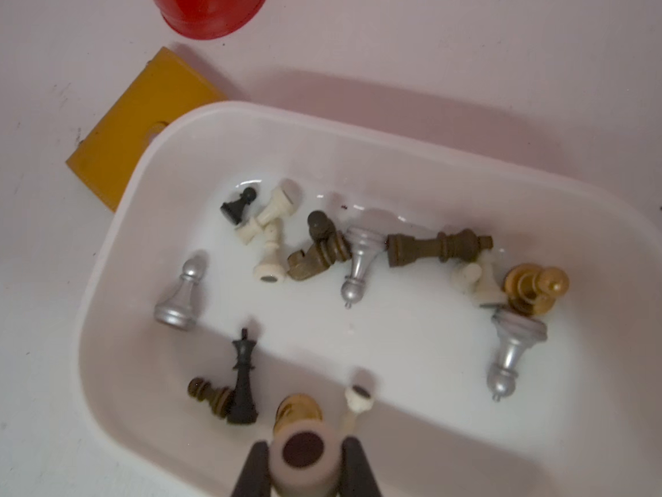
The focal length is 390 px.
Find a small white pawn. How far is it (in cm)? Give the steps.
Location: (269, 270)
Opposite edges: (270, 222), (270, 282)
Span in pixels = 282 - 222 = 60 px
Physical span ≈ 3.5 cm
Distance from the camera = focal length * physical span / span in pixels = 390 * 3.5 / 60 = 22.8 cm
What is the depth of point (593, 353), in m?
0.186
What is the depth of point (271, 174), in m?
0.244
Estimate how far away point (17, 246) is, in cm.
28.5
